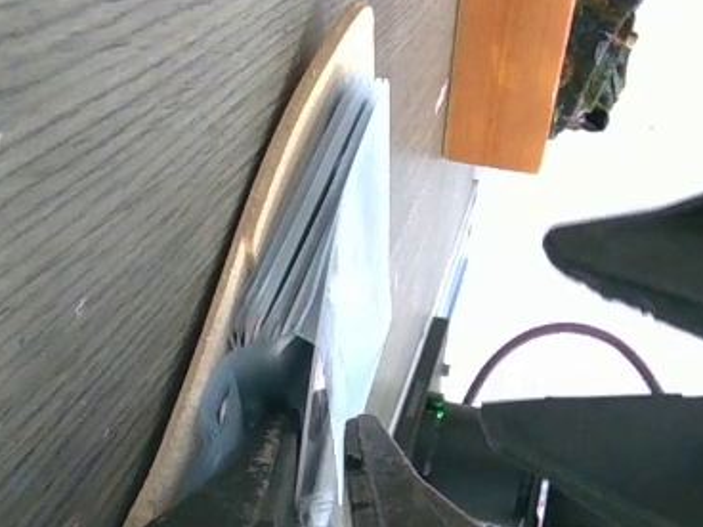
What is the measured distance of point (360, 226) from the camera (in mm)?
180

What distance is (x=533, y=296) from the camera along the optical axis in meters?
0.75

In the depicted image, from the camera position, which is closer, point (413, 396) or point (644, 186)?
point (413, 396)

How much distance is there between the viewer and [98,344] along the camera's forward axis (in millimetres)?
92

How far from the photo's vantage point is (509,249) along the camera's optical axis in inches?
29.06

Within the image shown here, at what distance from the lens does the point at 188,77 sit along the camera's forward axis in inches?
4.12

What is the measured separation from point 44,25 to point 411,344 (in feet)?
1.20

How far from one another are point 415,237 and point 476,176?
1.201 ft

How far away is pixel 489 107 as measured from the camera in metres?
0.39

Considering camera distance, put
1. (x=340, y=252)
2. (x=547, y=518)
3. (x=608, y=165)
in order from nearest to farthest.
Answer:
(x=340, y=252), (x=547, y=518), (x=608, y=165)

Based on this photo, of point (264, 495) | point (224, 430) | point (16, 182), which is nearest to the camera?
point (16, 182)

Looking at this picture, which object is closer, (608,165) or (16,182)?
(16,182)

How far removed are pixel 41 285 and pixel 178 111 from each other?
0.03 m

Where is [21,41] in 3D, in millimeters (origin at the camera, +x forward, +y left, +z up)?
(70, 28, 19)

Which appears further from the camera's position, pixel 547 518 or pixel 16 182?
pixel 547 518

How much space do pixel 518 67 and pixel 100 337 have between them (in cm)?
31.4

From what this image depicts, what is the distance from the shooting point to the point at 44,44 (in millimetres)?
74

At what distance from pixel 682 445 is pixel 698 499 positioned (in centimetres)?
1.7

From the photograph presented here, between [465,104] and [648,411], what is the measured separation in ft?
0.66

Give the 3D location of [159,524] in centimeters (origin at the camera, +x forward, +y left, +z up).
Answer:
(8.4, 2.0, -2.7)

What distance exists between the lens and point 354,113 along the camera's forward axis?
6.73 inches

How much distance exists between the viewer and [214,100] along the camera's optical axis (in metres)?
0.11

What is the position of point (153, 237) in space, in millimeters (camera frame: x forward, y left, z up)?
(102, 24, 3)
